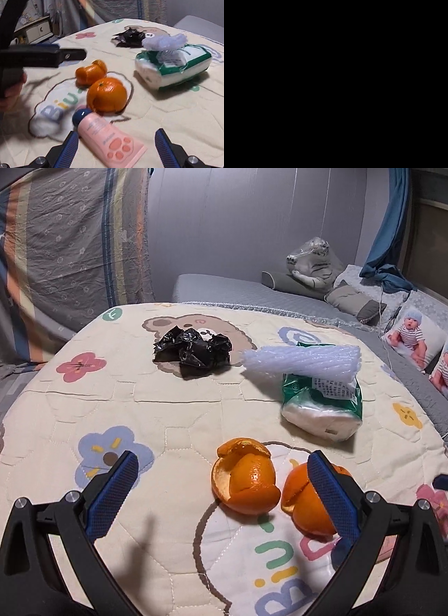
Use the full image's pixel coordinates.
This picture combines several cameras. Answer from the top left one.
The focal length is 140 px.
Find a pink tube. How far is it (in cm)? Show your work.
Position in the image: (109, 135)
Endpoints: (95, 156), (119, 129)
Span in the image = √((119 - 95)² + (156 - 129)²) = 36 px
Physical span ≈ 4.2 cm
Distance from the camera = focal length · physical span / span in the image = 140 · 4.2 / 36 = 16.3 cm
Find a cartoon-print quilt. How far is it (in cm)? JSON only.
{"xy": [195, 105], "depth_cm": 20.6}
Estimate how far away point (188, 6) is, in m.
1.374
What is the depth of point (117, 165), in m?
0.143
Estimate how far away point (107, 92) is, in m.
0.197
